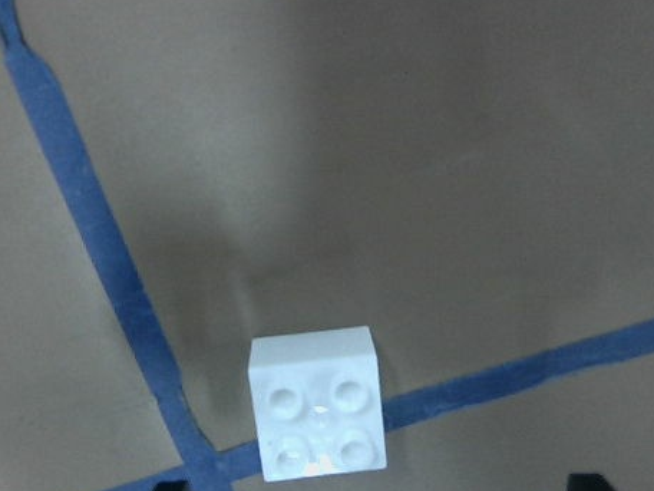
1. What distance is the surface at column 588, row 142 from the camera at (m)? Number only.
0.171
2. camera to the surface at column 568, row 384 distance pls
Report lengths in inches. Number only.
7.4
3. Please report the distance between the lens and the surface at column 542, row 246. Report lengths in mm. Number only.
177
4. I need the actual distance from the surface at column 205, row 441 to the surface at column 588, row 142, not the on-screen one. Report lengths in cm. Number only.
13.1
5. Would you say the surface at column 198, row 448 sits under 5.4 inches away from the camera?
No.
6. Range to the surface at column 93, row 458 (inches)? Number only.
7.4
